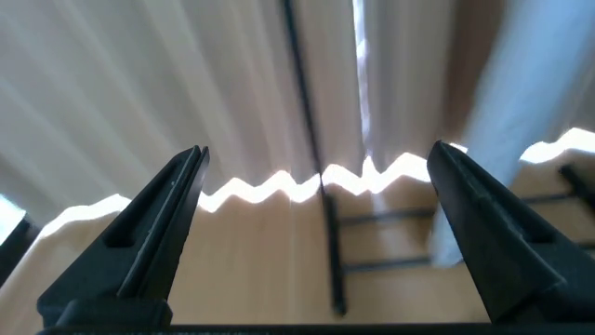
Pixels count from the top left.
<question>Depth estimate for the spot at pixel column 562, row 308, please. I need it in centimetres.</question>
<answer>Around 10.1 centimetres.</answer>
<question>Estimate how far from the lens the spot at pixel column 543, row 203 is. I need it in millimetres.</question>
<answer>Close to 937 millimetres.</answer>
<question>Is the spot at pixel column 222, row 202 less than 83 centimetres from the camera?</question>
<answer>Nope.</answer>
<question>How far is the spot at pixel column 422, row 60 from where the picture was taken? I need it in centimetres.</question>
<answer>I'd say 80.5 centimetres.</answer>
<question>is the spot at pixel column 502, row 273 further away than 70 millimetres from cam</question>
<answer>Yep.</answer>
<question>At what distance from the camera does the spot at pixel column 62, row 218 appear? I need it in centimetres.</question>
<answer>133.3 centimetres from the camera.</answer>
